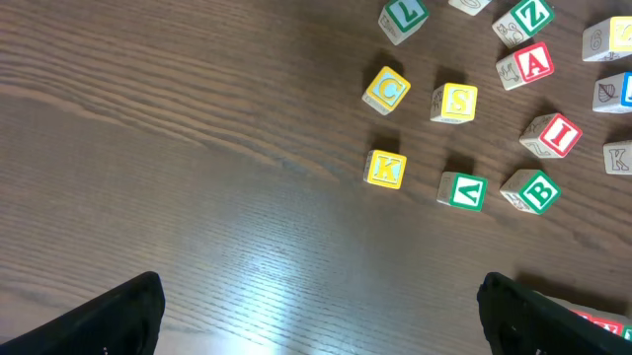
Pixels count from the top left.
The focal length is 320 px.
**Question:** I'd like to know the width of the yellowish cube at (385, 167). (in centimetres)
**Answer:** around 3.3 cm

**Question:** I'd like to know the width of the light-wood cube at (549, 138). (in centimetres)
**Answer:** around 4.1 cm

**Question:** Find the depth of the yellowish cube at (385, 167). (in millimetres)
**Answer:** around 285 mm

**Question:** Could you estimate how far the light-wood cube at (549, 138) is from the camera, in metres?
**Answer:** around 0.284 m

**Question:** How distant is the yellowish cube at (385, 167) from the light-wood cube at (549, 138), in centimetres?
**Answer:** around 14.9 cm

